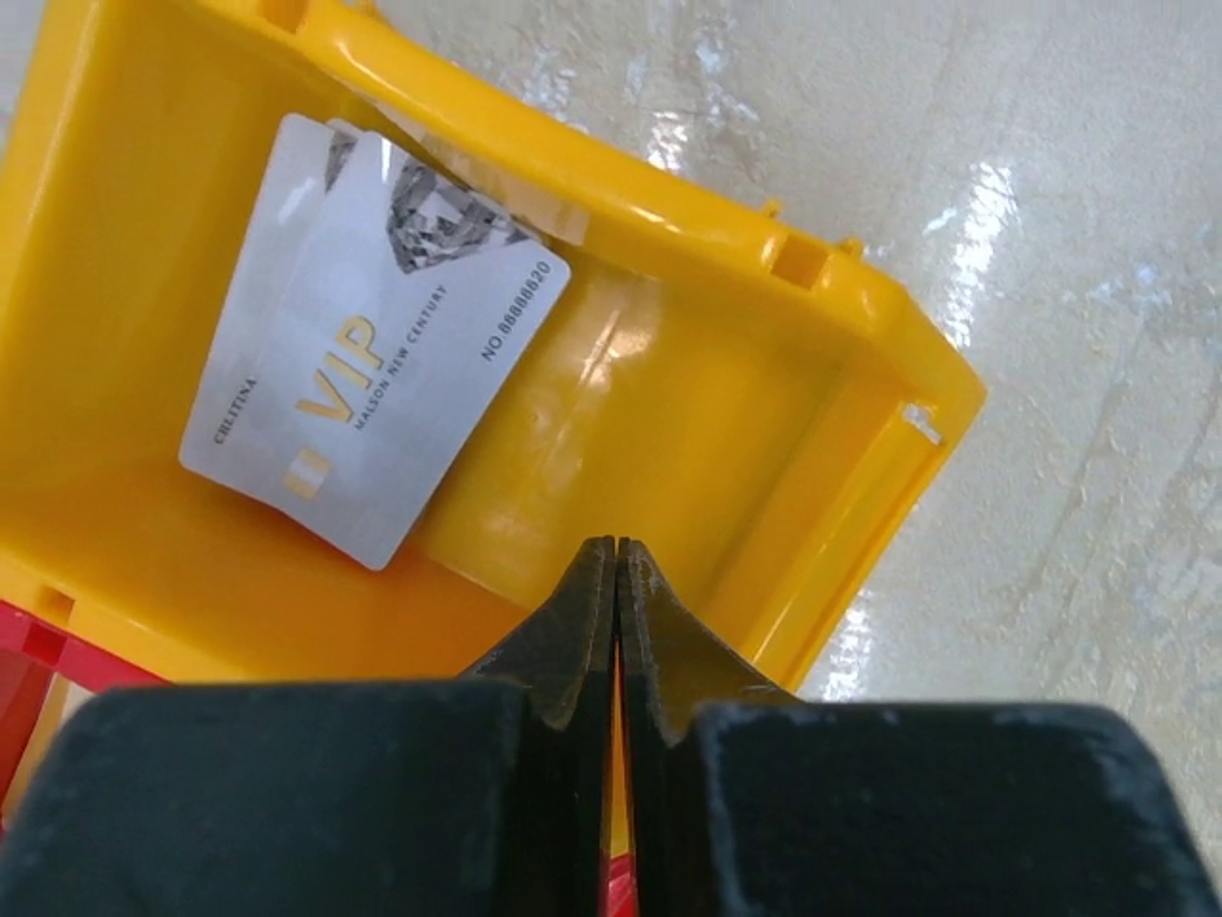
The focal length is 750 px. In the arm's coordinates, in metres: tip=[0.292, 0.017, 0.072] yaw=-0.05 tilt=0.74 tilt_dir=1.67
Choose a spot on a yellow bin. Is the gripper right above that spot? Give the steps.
Yellow bin: pixel (736, 400)
Spot straight below the gripper: (648, 508)
Offset right in the image ≈ 0.023 m
Offset up in the image ≈ 0.029 m
Image right, in the arm's axes = (cos(yaw), sin(yaw)) = (cos(-0.05), sin(-0.05)) = (0.999, -0.050)
Image up, in the arm's axes = (-sin(yaw), cos(yaw)) = (0.050, 0.999)
Move = offset right × image right + offset up × image up = 0.023 × (0.999, -0.050) + 0.029 × (0.050, 0.999) = (0.024, 0.028) m
Goal = tip + move = (0.292, 0.017) + (0.024, 0.028) = (0.316, 0.045) m
Length of the move = √(0.024² + 0.028²) = 0.037 m
Lined up (within 0.02 m)? 0.037 ≥ 0.02, so no
